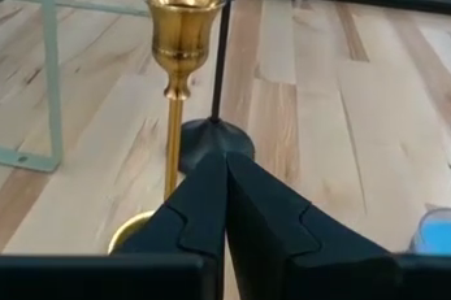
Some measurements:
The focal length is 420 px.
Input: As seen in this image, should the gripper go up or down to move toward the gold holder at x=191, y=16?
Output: up
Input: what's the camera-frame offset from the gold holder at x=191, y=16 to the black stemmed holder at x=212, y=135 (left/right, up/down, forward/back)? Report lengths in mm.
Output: 18 mm to the right / 59 mm down / 176 mm forward
